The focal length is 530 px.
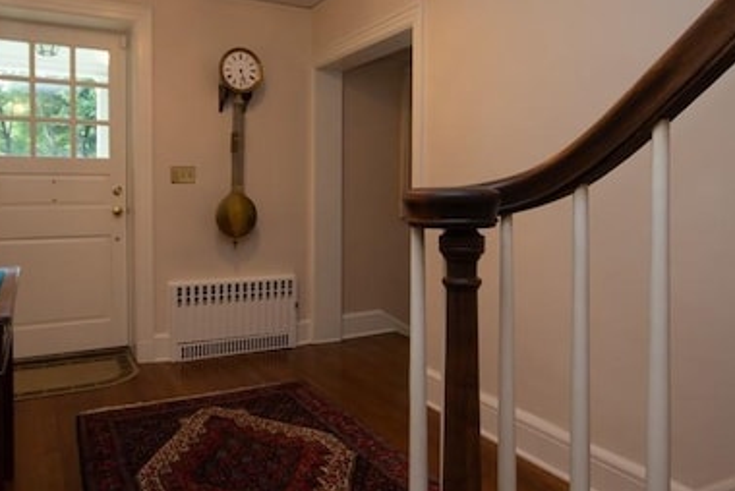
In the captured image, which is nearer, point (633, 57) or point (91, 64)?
point (633, 57)

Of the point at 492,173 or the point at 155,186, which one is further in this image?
the point at 155,186

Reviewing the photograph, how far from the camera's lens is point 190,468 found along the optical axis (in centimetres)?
213

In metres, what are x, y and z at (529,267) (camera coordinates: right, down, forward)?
(0.65, 0.08, 2.30)

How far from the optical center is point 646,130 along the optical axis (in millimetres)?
681

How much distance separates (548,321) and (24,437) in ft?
7.59

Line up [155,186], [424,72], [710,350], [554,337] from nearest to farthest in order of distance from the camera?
[710,350] < [554,337] < [424,72] < [155,186]

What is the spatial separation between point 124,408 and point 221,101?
2.00 m

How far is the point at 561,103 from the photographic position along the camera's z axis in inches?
82.3

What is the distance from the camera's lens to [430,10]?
2.68 metres

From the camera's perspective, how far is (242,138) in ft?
11.7

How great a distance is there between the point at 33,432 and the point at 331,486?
141 cm

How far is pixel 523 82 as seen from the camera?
224 centimetres

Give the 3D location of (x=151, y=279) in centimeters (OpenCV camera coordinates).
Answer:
(-140, 21, 333)

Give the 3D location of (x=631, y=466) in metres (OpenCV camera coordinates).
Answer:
(0.88, 0.74, 1.99)

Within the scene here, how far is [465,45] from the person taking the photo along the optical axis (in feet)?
8.18

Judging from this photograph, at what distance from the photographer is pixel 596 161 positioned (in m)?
0.73

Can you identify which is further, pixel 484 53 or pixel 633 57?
pixel 484 53

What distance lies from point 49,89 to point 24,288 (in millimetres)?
1260

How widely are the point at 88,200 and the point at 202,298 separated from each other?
0.99 metres

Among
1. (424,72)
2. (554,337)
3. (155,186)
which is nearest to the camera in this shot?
(554,337)

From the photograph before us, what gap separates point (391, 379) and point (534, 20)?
82.8 inches

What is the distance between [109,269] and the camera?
3.41m
